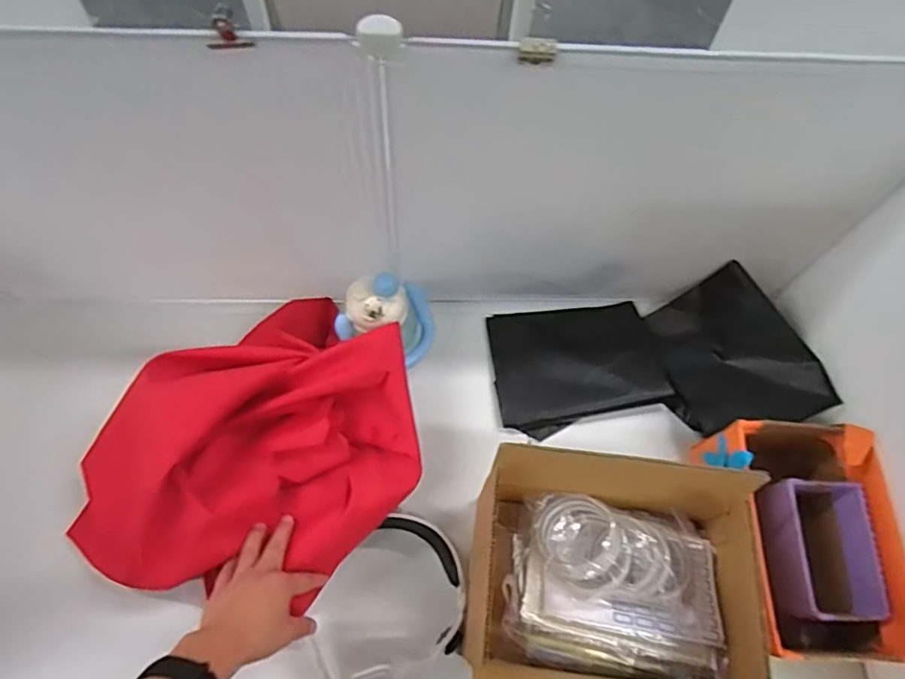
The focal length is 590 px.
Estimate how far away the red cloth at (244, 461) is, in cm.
69.3
